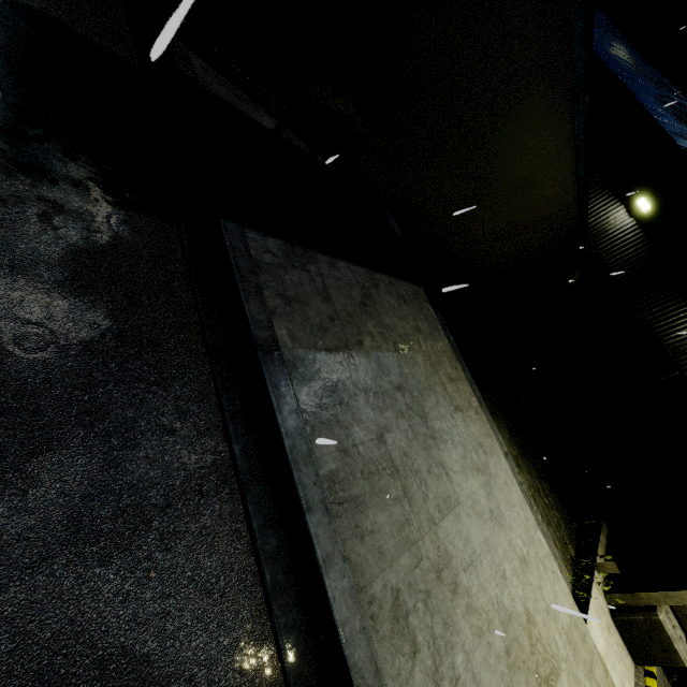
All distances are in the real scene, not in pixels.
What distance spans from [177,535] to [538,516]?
886 cm

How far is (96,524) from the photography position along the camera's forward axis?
2.28m

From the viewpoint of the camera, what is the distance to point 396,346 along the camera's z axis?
592 centimetres

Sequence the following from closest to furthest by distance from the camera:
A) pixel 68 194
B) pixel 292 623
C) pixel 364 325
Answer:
pixel 292 623, pixel 68 194, pixel 364 325

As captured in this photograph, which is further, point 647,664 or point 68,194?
point 647,664

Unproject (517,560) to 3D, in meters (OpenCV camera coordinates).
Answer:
(2.76, 3.44, 5.43)

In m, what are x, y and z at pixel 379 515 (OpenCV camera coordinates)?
(0.39, 1.89, 3.76)

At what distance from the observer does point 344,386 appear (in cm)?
438

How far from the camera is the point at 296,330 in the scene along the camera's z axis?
4.24 meters

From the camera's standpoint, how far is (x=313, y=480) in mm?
3332

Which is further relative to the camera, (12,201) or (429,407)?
(429,407)

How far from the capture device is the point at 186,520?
8.73ft

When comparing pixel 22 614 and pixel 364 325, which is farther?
pixel 364 325

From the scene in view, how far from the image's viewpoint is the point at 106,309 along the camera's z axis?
2984 mm

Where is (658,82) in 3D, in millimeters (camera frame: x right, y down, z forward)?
(9831, -8156, 10719)

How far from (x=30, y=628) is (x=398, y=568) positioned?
2.98 meters

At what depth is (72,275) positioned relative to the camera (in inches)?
115

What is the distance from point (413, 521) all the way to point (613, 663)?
650 centimetres

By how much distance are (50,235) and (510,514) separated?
7.34 meters

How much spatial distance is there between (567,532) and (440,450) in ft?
24.4

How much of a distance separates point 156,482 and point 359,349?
3077 millimetres

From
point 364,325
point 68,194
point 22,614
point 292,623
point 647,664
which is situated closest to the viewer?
point 22,614

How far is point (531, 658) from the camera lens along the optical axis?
4500mm
